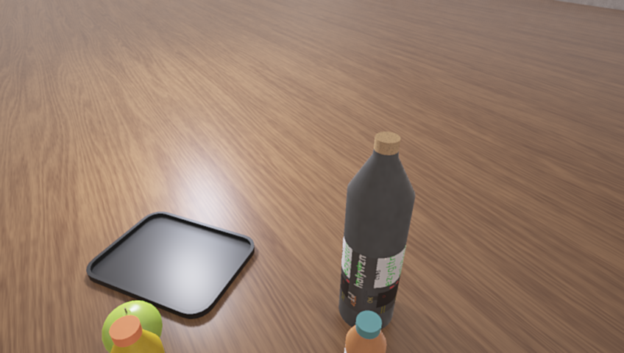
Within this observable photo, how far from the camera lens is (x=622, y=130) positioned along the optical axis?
1199 mm

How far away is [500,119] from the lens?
1259 mm

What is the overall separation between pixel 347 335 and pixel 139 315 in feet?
0.939

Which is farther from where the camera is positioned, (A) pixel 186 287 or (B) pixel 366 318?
(A) pixel 186 287

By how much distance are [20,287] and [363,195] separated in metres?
0.609

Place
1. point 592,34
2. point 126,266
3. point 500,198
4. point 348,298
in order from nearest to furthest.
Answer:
point 348,298 < point 126,266 < point 500,198 < point 592,34

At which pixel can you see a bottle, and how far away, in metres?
(375, 233), 0.488 metres

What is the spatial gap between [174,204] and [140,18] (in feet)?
7.145

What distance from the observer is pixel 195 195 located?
887 mm

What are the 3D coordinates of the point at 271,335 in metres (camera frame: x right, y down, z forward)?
(-0.061, 0.241, 0.588)

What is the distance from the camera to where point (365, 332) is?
1.472 ft

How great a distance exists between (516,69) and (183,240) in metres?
1.602

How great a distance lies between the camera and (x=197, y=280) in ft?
2.208

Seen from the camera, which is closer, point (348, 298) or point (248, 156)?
point (348, 298)

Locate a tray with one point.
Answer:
[173, 263]

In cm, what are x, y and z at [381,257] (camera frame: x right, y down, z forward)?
(9.1, 10.7, 51.0)

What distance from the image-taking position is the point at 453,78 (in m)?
1.597

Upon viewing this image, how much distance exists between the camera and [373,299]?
55.4 centimetres

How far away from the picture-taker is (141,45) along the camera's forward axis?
1968 mm
